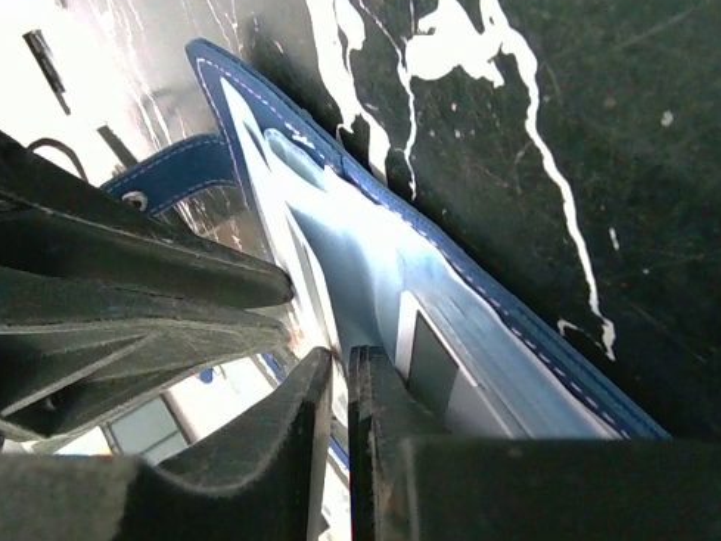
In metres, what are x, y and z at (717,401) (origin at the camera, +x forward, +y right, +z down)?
(0.066, 0.042, 0.015)

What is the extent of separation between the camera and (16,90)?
0.63 meters

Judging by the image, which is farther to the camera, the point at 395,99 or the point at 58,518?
the point at 395,99

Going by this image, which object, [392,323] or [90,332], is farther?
[90,332]

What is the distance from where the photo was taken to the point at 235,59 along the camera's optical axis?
134 millimetres

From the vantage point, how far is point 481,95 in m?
0.07

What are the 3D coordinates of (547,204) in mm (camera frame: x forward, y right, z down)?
(75, 24, -9)

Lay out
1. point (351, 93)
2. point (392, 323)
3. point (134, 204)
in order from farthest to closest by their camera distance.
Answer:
point (134, 204)
point (392, 323)
point (351, 93)

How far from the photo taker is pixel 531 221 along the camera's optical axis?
7.9 cm

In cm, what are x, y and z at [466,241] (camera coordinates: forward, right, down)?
(9.6, 1.8, -0.5)

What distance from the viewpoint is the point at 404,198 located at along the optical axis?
0.11 metres

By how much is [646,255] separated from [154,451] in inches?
103.97

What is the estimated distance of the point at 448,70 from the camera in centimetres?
7.8

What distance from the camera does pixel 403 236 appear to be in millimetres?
108

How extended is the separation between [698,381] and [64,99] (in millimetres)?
736

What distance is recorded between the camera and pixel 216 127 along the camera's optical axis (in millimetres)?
191

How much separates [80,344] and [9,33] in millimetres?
585

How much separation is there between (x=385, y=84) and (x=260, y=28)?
0.144 ft

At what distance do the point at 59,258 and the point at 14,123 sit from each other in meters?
0.59

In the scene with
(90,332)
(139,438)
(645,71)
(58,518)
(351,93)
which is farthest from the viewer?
(139,438)

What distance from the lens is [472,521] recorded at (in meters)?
0.03

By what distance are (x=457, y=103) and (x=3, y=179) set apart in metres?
0.12
